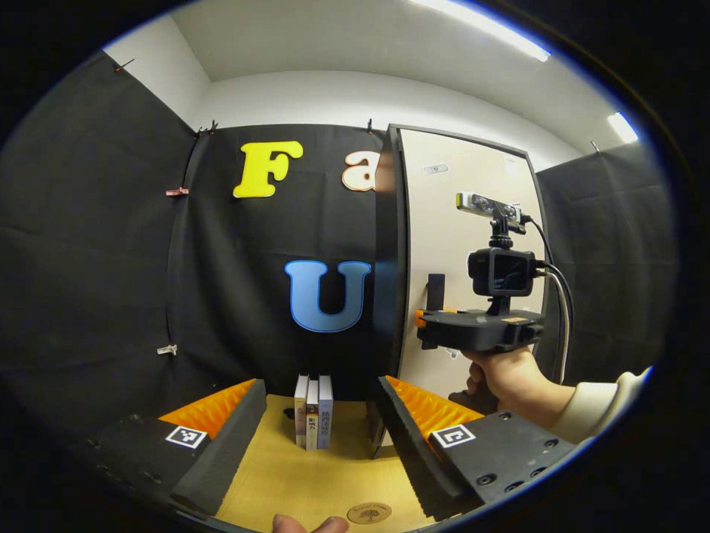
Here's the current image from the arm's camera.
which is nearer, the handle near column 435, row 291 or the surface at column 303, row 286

The handle near column 435, row 291

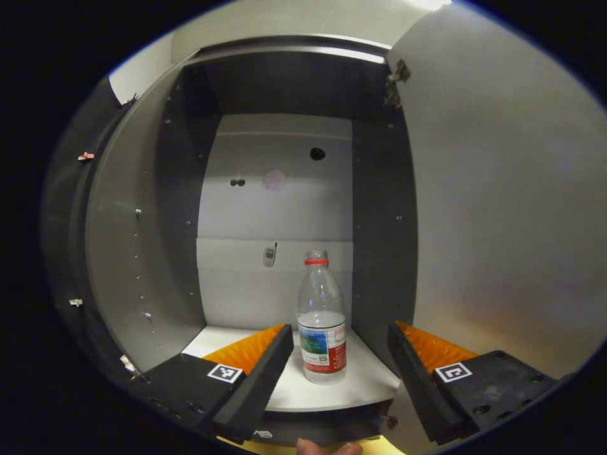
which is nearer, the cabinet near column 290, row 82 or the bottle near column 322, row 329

The bottle

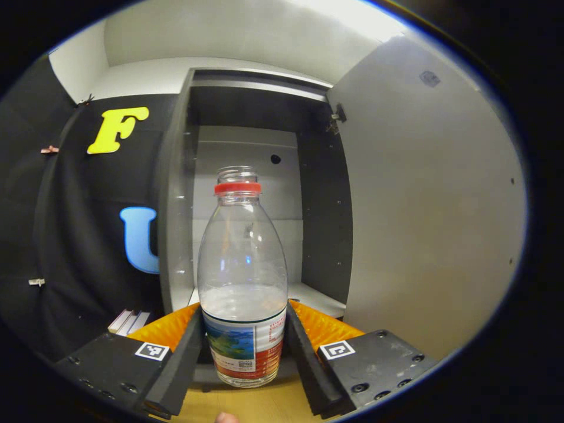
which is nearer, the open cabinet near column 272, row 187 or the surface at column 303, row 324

The surface at column 303, row 324

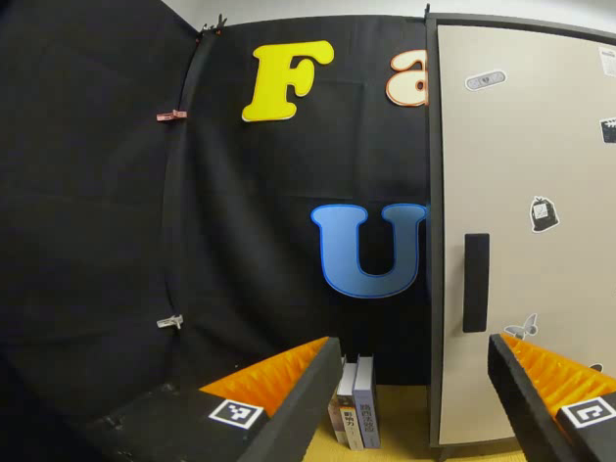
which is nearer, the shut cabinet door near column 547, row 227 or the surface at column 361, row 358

The shut cabinet door near column 547, row 227

